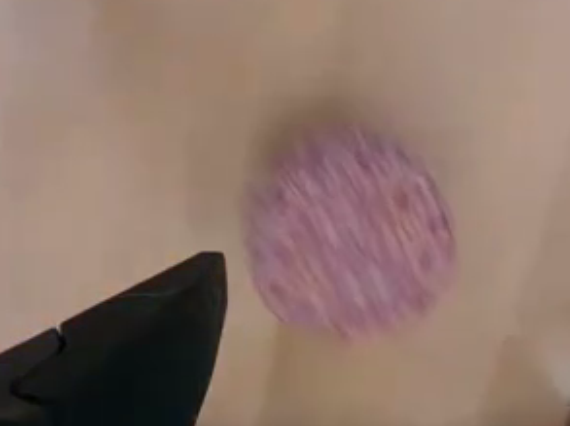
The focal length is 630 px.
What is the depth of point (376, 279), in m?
0.191
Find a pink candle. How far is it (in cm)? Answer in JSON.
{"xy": [349, 232], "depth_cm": 18.3}
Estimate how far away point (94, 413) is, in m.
0.065
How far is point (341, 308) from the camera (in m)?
0.192
